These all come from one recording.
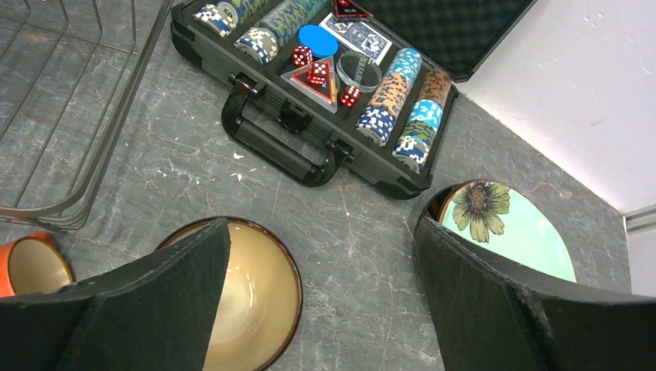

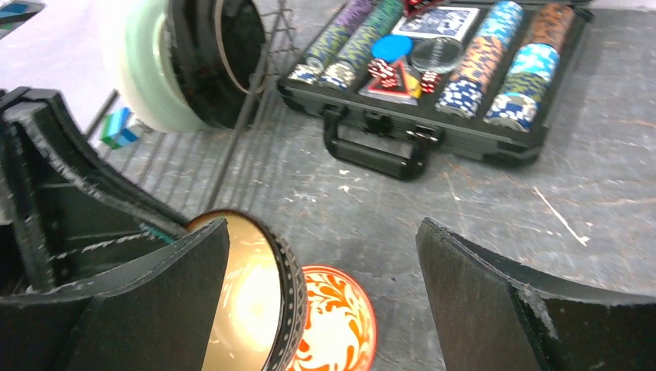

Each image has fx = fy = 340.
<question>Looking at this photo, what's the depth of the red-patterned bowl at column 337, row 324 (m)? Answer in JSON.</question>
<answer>{"estimate_m": 0.316}</answer>
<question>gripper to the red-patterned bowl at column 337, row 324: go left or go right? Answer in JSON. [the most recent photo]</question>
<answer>{"estimate": "right"}</answer>
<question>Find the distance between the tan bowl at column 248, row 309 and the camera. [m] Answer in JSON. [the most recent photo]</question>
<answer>{"estimate_m": 0.221}</answer>
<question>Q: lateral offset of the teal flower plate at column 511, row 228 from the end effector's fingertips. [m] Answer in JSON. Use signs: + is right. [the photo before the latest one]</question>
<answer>{"right_m": 0.235}</answer>
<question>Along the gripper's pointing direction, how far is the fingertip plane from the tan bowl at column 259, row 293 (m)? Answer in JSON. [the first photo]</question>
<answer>{"estimate_m": 0.021}</answer>
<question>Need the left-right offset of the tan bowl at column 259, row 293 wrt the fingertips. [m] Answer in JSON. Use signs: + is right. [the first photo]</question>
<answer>{"right_m": -0.052}</answer>
